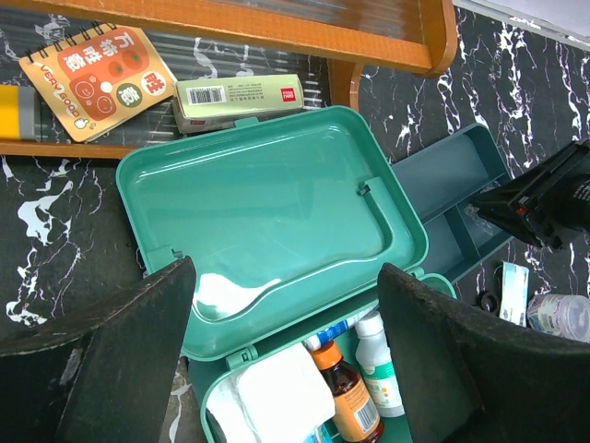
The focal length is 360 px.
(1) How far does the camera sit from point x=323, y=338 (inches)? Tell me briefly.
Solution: The scene depth at point x=323, y=338 is 13.4 in.
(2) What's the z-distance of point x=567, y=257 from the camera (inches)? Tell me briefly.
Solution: The camera is separated from point x=567, y=257 by 21.3 in.
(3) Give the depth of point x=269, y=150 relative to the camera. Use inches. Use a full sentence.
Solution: The distance from the camera to point x=269, y=150 comes out to 12.2 in.
